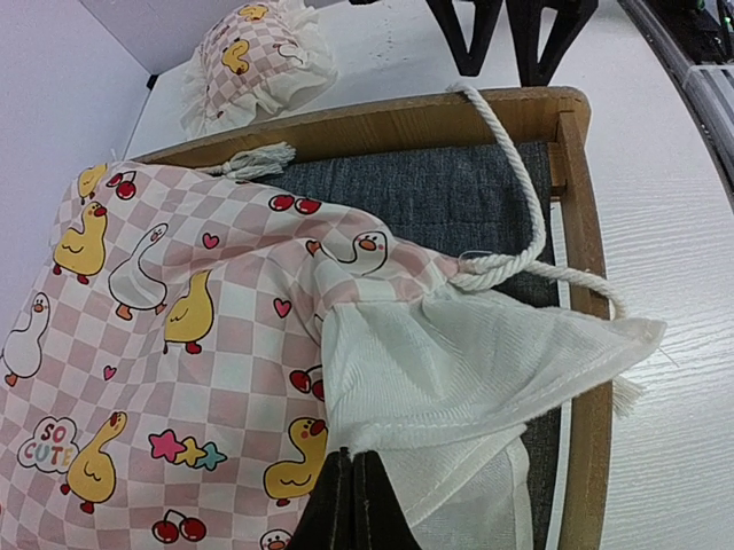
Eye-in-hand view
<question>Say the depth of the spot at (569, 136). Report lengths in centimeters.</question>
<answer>Approx. 18.1 centimeters.</answer>
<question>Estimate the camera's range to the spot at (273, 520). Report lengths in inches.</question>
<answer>Approx. 5.5 inches.</answer>
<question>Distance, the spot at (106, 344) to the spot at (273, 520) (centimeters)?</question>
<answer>Approx. 12.9 centimeters.</answer>
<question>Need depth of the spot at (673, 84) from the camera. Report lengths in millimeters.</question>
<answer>Approx. 261 millimeters.</answer>
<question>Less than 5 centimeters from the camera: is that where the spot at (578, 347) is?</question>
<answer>Nope.</answer>
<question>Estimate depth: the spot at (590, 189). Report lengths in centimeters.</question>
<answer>Approx. 16.7 centimeters.</answer>
